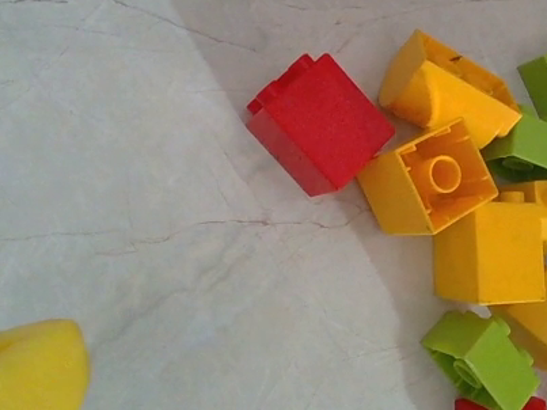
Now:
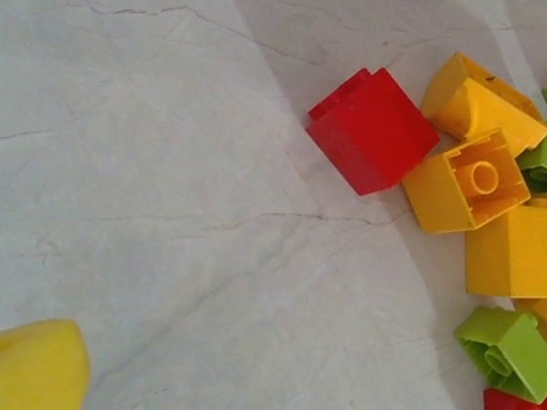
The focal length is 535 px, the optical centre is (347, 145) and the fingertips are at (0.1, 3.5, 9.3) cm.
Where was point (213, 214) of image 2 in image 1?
[141, 226]
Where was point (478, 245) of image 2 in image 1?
[445, 245]
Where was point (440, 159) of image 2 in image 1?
[393, 156]
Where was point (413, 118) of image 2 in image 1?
[362, 110]
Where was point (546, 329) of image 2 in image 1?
[520, 336]
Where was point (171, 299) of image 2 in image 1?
[94, 324]
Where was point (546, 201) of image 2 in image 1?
[519, 195]
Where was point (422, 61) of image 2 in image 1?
[380, 42]
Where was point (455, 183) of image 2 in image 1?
[410, 183]
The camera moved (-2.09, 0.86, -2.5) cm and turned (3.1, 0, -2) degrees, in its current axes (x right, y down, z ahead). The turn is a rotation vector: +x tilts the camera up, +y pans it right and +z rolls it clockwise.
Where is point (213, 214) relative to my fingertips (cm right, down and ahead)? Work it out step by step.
Same point in image 1: (141, 226)
Lens distortion: small
Without the rotation = (141, 226) rotated by (-3.1, 0, 2) degrees = (136, 249)
Shift in x = 136 - 213 = -77 px
Pixels from centre = 136 - 347 = -211 px
Depth = (focal length * move right - pixels from centre * move ahead) / shift = (535 * (-2.09) - (-211) * (-2.5)) / (-77) = (-1118.15 - 527.5) / (-77) = -1645.65 / (-77) = 21.4 cm
Right of the camera = (x - centre x) * depth / focal length = (213 - 347) * 21.4 / 535 = -5.4 cm
Down from the camera = (y - centre y) * depth / focal length = (214 - 145) * 21.4 / 535 = 2.8 cm
Offset = (right, down, depth) - fingertips = (-5.4, 2.8, 21.4) - (0.1, 3.5, 9.3) = (-5.5, -0.7, 12.1) cm
Between the fingers? no
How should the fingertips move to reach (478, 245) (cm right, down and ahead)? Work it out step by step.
Same point in image 1: (445, 245)
Lens distortion: small
Without the rotation = (445, 245) rotated by (-3.1, 0, 2) degrees = (442, 279)
Shift in x = 442 - 478 = -36 px
Pixels from centre = 442 - 347 = 95 px
Depth = (focal length * move right - pixels from centre * move ahead) / shift = (535 * (-2.09) - 95 * (-2.5)) / (-36) = (-1118.15 - (-237.5)) / (-36) = -880.65 / (-36) = 24.5 cm
Right of the camera = (x - centre x) * depth / focal length = (478 - 347) * 24.5 / 535 = 6.0 cm
Down from the camera = (y - centre y) * depth / focal length = (245 - 145) * 24.5 / 535 = 4.6 cm
Offset = (right, down, depth) - fingertips = (6.0, 4.6, 24.5) - (0.1, 3.5, 9.3) = (5.9, 1.1, 15.2) cm
Between the fingers? no
